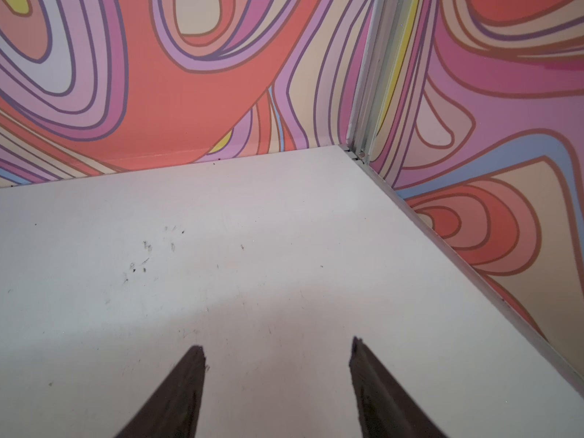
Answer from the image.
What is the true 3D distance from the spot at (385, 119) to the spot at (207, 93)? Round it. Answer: Roughly 29 cm in a straight line.
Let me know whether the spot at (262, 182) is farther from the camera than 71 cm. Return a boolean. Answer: False
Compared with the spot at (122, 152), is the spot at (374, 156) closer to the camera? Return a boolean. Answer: False
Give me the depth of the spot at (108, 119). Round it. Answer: The spot at (108, 119) sits about 33 cm away.
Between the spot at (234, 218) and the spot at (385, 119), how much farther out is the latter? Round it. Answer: Something like 13 cm.
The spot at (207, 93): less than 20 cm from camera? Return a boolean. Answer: False
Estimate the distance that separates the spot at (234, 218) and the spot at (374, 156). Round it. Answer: About 30 cm.
